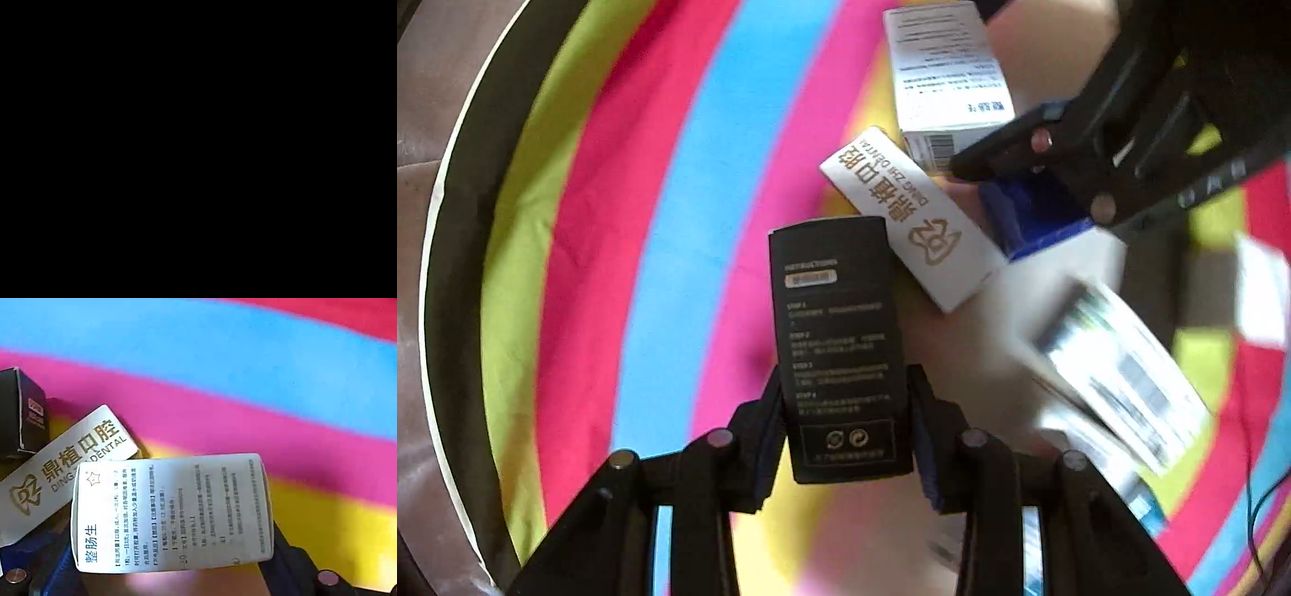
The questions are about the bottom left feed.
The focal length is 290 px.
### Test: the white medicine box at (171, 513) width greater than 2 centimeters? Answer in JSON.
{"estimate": true}

